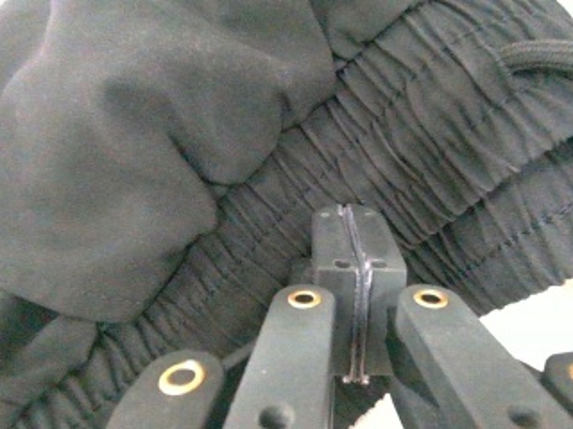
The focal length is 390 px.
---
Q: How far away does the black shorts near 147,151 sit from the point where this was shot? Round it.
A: about 14 centimetres
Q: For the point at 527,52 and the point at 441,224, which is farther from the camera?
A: the point at 441,224
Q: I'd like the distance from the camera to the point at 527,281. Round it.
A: about 12 centimetres
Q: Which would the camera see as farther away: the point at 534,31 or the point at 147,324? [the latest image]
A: the point at 147,324
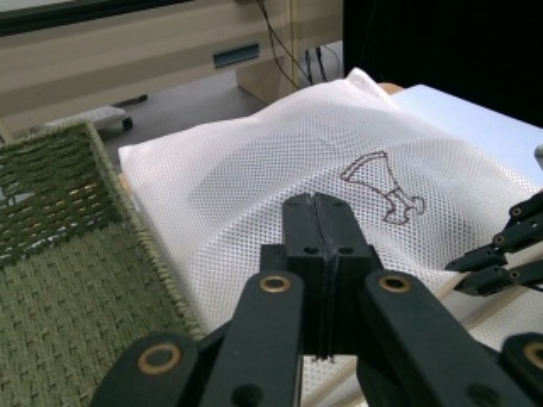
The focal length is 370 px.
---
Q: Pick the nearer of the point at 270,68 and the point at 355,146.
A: the point at 355,146
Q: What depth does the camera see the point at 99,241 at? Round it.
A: about 37 centimetres
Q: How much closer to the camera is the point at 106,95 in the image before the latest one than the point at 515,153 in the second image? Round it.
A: 35 centimetres
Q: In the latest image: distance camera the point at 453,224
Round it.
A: about 30 centimetres
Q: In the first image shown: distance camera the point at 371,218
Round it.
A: about 12 centimetres
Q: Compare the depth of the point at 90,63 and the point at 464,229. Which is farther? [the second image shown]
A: the point at 90,63
